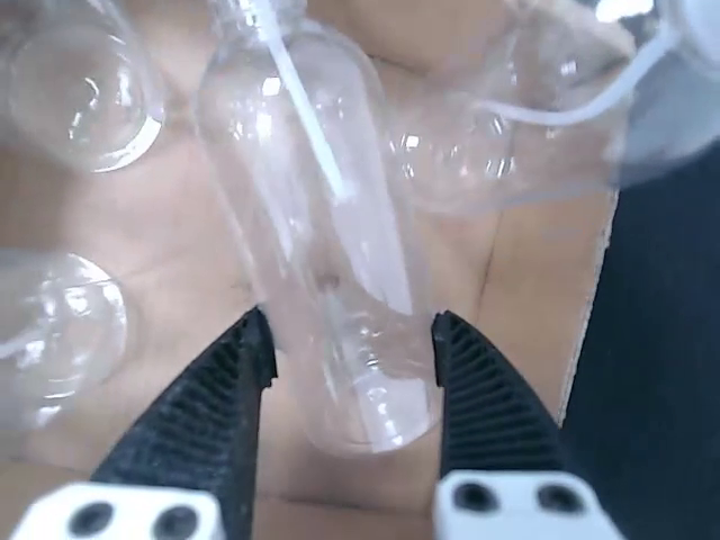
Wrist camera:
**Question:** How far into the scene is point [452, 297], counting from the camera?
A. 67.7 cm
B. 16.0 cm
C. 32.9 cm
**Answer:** B

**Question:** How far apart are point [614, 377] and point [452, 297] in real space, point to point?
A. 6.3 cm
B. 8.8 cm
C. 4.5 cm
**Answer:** A

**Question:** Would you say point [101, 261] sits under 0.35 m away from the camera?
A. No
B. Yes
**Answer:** B

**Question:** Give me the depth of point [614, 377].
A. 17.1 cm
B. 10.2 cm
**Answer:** A

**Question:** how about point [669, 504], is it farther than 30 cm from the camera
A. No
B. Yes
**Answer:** A

